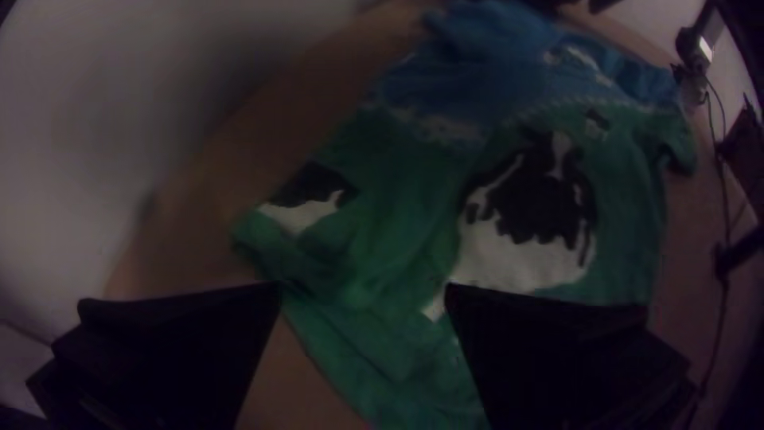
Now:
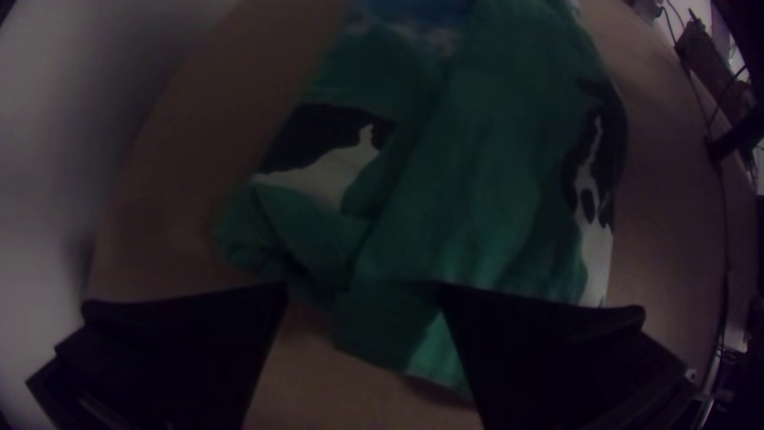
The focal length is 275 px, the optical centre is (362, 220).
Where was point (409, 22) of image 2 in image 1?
[411, 106]
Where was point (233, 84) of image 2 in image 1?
[279, 127]
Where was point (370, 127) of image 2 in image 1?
[340, 191]
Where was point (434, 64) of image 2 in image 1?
[414, 148]
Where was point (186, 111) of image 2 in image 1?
[243, 137]
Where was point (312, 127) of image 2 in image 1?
[307, 181]
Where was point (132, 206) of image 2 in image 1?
[186, 193]
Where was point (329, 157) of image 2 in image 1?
[306, 205]
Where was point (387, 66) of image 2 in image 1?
[376, 144]
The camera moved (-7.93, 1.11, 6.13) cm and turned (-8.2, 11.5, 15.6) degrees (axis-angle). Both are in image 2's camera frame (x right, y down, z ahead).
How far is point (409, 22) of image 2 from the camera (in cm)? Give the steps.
Match in image 1: (411, 106)
Lens distortion: too large to triangulate
Depth ≈ 18.8 cm
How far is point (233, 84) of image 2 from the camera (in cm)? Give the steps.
Match in image 1: (279, 127)
Lens distortion: too large to triangulate
Depth ≈ 22.7 cm
